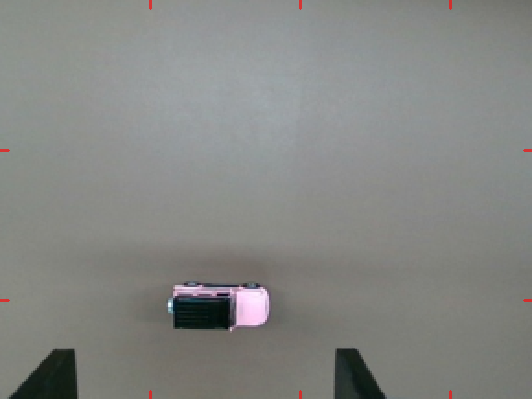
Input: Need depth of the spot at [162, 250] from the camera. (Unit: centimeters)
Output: 59.0 centimeters
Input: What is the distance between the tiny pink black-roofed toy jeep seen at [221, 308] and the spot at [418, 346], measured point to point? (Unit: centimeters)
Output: 28.2 centimeters
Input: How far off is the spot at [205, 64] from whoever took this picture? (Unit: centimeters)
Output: 56.6 centimeters
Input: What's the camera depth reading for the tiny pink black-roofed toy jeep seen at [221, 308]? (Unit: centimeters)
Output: 54.7 centimeters
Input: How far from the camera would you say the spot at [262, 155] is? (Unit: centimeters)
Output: 58.3 centimeters
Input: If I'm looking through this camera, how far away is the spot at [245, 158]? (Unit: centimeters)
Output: 58.3 centimeters
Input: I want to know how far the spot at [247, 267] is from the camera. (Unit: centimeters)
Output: 59.9 centimeters
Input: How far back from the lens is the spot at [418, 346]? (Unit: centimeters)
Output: 61.7 centimeters
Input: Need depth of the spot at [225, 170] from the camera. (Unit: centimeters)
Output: 58.4 centimeters
